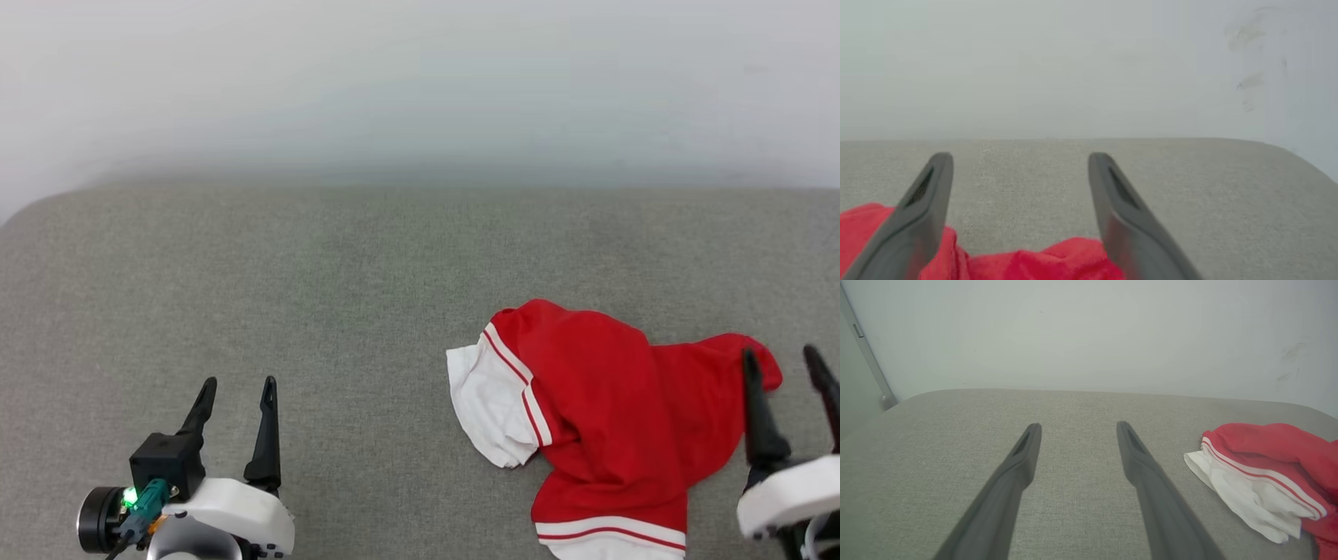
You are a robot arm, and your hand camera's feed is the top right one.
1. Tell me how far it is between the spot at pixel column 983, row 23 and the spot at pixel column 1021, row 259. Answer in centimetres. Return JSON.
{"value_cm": 44.8}
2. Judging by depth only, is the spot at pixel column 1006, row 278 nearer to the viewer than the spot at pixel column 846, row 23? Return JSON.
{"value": true}
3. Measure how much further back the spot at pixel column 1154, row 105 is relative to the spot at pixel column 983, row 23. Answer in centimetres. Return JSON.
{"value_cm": 10.7}
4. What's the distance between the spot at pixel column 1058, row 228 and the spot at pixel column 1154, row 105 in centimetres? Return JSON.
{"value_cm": 41.1}
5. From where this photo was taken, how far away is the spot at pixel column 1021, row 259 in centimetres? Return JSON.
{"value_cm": 23.2}
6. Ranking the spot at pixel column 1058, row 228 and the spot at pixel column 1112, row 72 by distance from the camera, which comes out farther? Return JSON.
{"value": "spot at pixel column 1112, row 72"}
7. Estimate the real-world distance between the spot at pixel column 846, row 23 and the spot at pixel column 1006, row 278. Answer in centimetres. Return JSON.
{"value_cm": 55.8}
